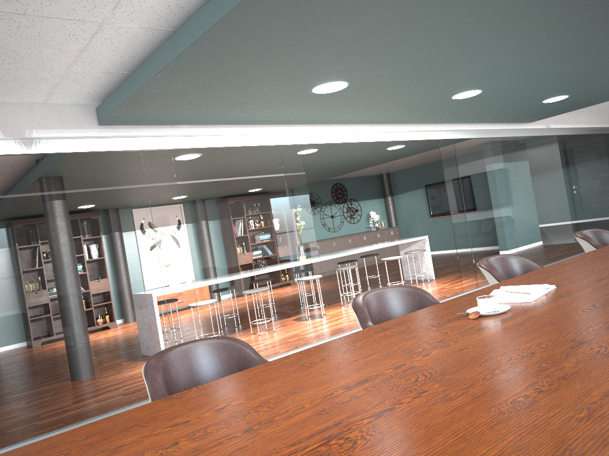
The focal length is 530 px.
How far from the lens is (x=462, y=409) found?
100 centimetres

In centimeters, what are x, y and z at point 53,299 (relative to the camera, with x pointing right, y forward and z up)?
(-163, 343, -47)

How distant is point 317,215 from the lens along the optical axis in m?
12.4

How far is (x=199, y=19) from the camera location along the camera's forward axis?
2371 millimetres

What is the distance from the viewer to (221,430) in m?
1.11

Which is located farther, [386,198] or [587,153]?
[386,198]

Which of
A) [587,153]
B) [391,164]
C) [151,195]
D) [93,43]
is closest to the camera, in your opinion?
[93,43]

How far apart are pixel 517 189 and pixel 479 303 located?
5655 millimetres

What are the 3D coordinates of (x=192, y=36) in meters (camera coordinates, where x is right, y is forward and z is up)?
(-0.52, 2.44, 0.89)

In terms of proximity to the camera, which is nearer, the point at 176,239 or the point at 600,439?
the point at 600,439

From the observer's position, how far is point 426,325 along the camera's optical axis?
5.87ft

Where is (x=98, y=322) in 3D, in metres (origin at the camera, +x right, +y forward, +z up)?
(-1.40, 3.58, -0.64)

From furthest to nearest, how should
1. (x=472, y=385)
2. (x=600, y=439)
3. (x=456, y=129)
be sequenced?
(x=456, y=129) → (x=472, y=385) → (x=600, y=439)

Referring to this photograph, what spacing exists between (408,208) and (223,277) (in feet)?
32.5

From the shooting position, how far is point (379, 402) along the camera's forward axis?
1.12 meters

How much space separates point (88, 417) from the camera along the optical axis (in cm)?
348

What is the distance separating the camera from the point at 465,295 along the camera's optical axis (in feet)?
7.40

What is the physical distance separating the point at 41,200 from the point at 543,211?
20.9ft

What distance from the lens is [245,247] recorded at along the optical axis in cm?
435

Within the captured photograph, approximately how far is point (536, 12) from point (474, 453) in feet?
8.68

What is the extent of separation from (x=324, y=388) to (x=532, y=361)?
49 centimetres

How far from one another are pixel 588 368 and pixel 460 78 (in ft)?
10.6

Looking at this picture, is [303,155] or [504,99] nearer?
[504,99]
